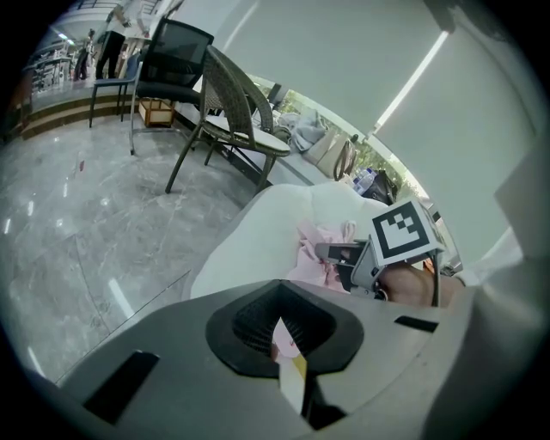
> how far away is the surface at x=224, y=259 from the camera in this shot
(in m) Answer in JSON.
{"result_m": 0.210}
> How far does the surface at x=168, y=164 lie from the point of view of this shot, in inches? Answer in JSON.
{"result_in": 24.9}
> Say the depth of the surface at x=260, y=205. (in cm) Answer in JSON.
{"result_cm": 28.6}
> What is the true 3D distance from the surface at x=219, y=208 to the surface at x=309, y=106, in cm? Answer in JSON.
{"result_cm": 105.9}
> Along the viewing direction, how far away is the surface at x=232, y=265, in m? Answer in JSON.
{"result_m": 0.209}
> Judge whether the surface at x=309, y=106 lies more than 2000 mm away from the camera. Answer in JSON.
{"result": false}
